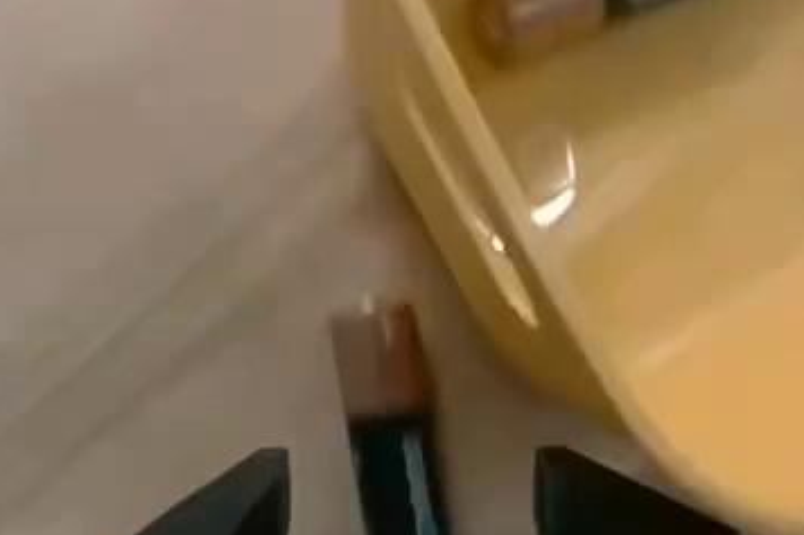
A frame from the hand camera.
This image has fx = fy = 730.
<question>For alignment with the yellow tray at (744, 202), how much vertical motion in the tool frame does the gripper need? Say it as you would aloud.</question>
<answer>up four centimetres</answer>
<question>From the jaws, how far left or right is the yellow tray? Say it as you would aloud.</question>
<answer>right six centimetres</answer>
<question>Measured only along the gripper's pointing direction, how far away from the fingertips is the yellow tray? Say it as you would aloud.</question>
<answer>four centimetres</answer>
